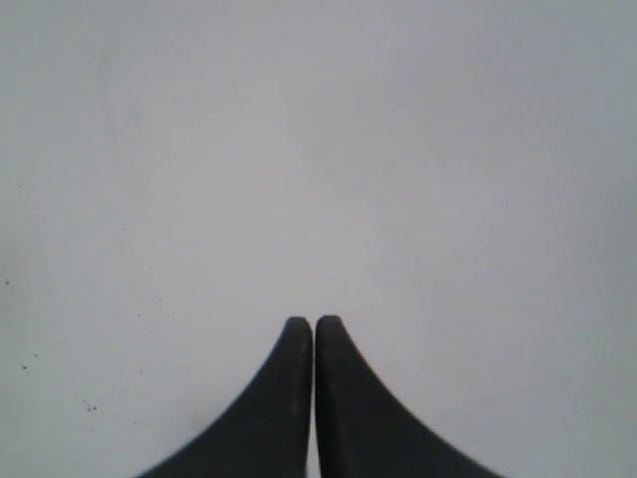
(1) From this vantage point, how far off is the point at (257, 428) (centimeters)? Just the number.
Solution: 7.1
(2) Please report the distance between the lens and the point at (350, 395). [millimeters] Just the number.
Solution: 80
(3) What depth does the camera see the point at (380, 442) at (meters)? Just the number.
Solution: 0.067
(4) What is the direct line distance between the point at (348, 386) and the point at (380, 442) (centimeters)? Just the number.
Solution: 1.7
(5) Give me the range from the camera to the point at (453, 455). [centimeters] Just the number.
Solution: 6.3
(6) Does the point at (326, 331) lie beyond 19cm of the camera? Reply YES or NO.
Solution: NO.
